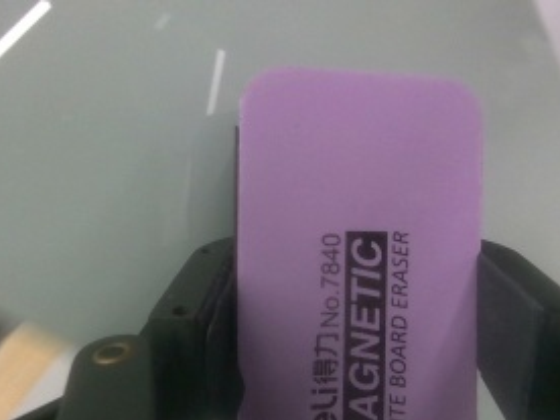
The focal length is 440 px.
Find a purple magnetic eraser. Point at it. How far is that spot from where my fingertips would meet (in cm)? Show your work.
Where the fingertips would meet: pixel (346, 273), depth ≈ 11.4 cm
Purple magnetic eraser: pixel (360, 177), depth ≈ 8.1 cm
Forward = object depth - fingertip depth = 8.1 - 11.4 = -3.3 cm
Right of the fingertips ≈ 0.0 cm
Down from the fingertips ≈ -2.0 cm
Total distance = √(forward² + right² + down²) = √((-3.3)² + 0.0² + (-2.0)²) = 3.9 cm
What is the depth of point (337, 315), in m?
0.08
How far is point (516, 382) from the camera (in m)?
0.07
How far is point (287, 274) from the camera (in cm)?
7.9
